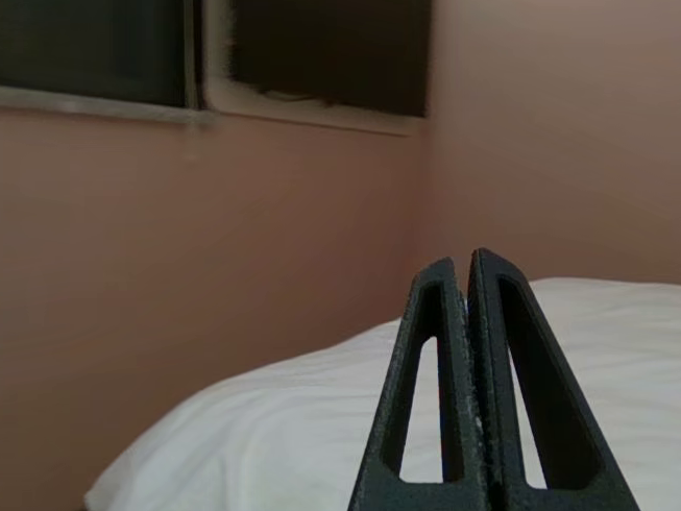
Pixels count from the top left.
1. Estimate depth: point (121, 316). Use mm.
Approximately 1790 mm.
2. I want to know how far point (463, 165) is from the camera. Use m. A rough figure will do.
Approximately 3.01 m.
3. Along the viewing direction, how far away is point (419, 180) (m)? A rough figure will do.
Approximately 3.11 m.
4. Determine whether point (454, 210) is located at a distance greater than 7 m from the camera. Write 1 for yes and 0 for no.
0
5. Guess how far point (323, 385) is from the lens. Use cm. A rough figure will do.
Approximately 98 cm.
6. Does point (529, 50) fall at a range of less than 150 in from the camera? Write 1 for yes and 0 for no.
1
